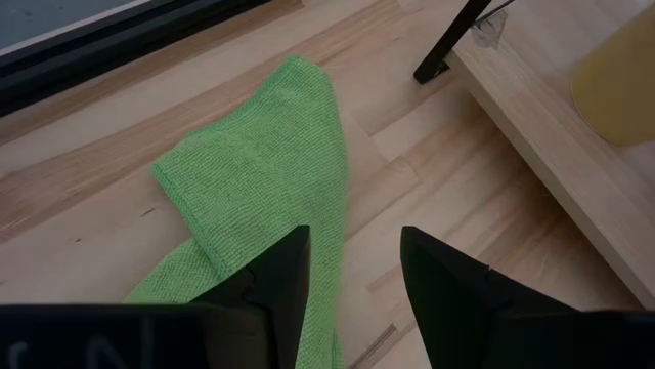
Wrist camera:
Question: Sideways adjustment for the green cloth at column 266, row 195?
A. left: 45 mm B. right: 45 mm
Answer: A

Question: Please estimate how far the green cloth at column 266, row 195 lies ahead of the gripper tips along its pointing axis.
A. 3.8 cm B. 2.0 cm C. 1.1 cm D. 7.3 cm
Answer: D

